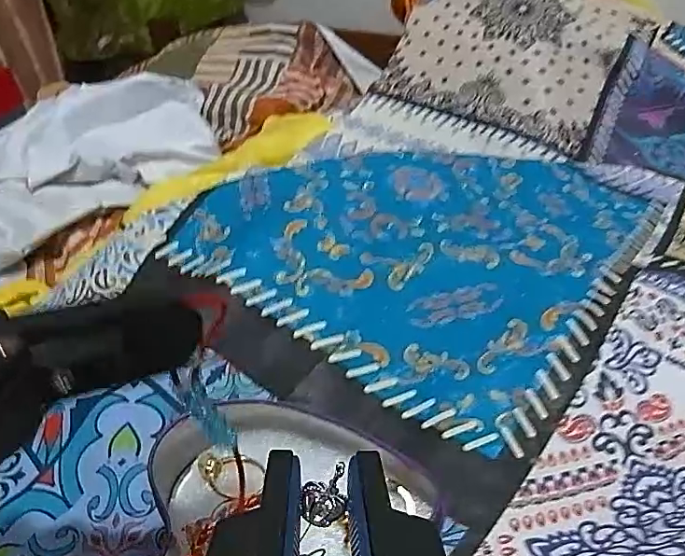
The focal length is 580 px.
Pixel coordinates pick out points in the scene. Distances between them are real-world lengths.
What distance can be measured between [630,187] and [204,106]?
2.398 ft

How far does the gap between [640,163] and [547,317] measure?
1.026 feet

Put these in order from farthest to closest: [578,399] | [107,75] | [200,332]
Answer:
[107,75] > [578,399] > [200,332]

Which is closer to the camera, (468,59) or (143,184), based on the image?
(468,59)

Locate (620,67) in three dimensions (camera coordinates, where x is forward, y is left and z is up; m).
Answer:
(0.503, -0.277, 0.214)

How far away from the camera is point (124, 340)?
12.2 cm

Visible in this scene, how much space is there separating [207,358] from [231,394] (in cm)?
2.3

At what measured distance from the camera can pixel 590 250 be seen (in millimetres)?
297

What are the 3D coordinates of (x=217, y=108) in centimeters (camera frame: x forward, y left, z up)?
(91.3, 20.2, 28.2)

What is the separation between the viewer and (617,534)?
17.3 cm

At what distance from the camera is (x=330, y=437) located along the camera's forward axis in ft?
0.645

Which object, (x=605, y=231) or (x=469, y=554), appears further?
(x=605, y=231)

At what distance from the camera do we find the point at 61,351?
109 mm

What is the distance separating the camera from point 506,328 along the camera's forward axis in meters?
0.255

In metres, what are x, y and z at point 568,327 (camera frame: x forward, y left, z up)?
(0.246, -0.102, -0.021)

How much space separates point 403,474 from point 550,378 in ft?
0.290

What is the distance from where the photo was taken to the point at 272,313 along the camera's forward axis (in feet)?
0.866

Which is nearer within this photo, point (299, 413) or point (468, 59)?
point (299, 413)

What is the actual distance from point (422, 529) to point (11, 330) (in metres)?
0.093

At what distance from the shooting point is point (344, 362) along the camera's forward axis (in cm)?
24.9

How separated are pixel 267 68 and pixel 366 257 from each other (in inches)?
30.39

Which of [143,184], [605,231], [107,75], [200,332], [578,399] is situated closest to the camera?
[200,332]

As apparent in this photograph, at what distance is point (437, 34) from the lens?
556mm
